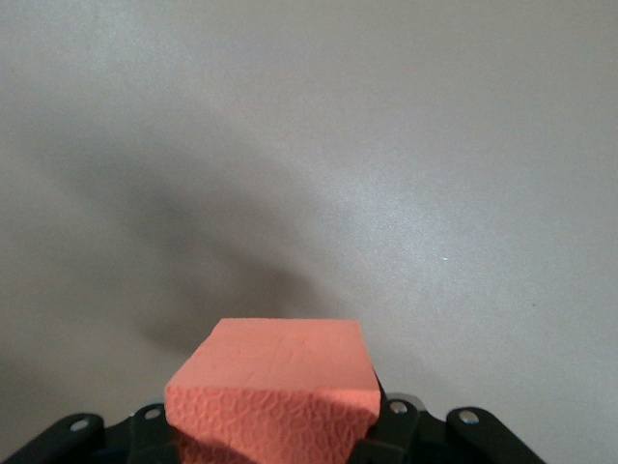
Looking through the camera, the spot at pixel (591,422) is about 24 cm away.
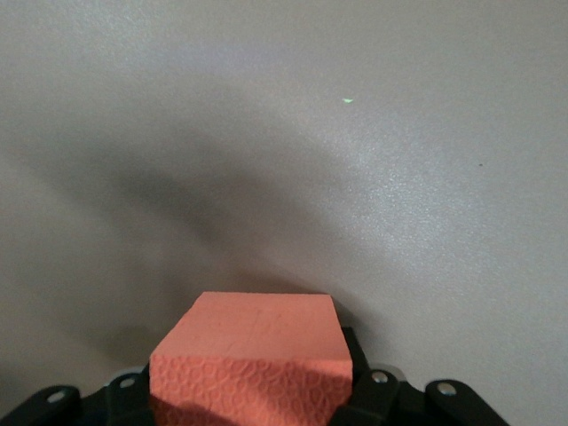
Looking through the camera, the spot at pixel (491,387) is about 16 cm away.
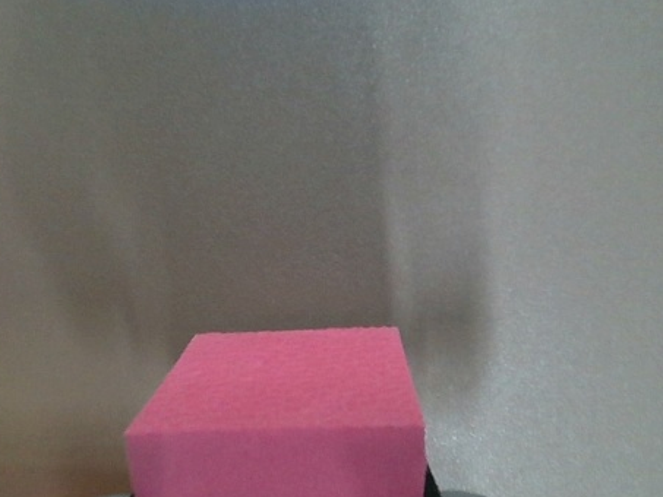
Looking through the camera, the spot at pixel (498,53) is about 17 cm away.
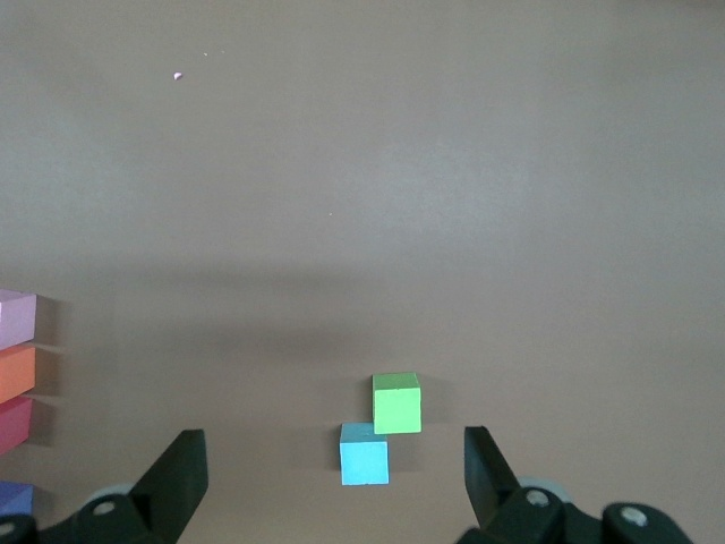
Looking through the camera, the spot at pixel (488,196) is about 59 cm away.
